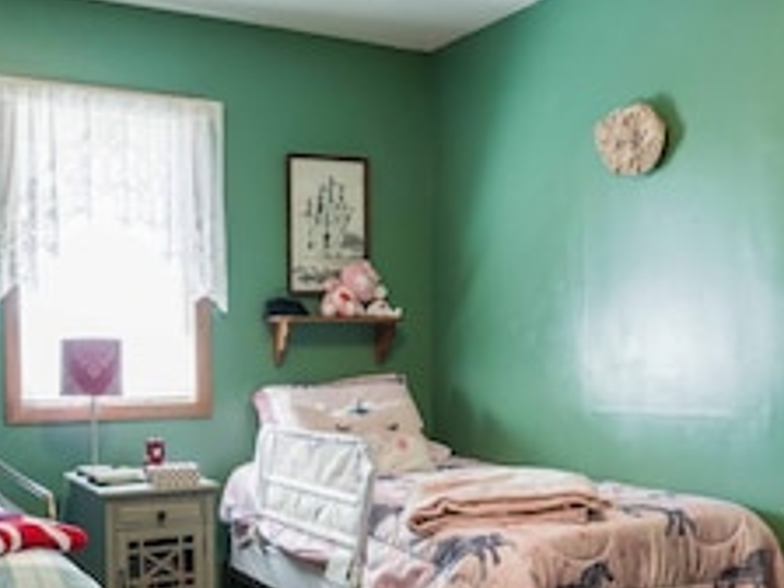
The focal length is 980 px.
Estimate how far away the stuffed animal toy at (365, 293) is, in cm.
430.1
